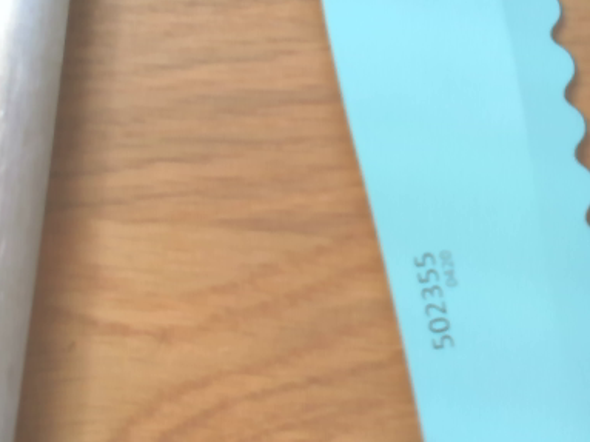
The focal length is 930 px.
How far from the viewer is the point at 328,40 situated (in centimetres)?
14.9

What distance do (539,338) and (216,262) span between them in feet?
0.168

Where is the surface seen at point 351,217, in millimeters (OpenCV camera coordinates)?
(9, 0, 148)

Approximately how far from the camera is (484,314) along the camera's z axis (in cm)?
14.3

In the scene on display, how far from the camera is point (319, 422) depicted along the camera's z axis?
146 mm

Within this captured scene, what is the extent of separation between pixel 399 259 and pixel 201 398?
38 millimetres

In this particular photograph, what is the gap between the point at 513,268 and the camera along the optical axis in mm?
144

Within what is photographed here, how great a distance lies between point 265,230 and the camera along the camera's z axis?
0.485 feet

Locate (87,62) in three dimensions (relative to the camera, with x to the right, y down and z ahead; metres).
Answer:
(-0.033, -0.025, 0.150)

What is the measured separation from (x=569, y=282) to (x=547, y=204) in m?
0.013

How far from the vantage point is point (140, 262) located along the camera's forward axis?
0.485 feet

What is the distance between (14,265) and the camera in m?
0.138

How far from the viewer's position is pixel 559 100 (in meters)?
0.147

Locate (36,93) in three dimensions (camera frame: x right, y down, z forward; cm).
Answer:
(-3.8, -1.9, 14.0)

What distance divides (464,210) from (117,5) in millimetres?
64

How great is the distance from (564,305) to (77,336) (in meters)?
0.075

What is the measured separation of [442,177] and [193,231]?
0.040 metres

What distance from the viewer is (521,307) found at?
14.3 centimetres
